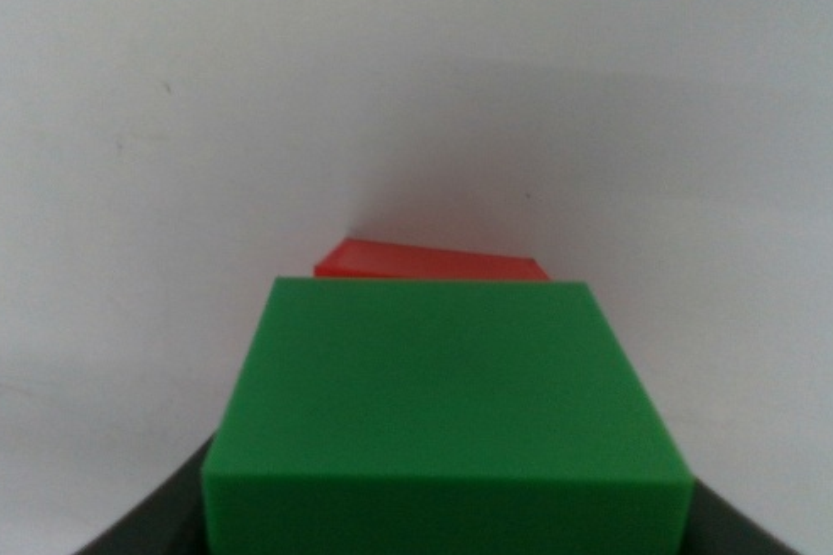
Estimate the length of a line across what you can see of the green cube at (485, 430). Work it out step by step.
Physical size ~ 5.0 cm
Edge pixels: (219, 430), (666, 430)
Size in pixels = 666 - 219 = 447 px
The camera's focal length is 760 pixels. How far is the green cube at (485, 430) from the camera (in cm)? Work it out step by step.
Depth = focal length * physical size / size in pixels = 760 * 5.0 / 447 = 8.5 cm
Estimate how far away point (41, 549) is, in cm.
21.0
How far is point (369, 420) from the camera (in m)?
0.09
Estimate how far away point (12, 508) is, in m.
0.21
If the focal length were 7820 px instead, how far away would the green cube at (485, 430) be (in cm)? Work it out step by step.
Depth = focal length * physical size / size in pixels = 7820 * 5.0 / 447 = 87.5 cm
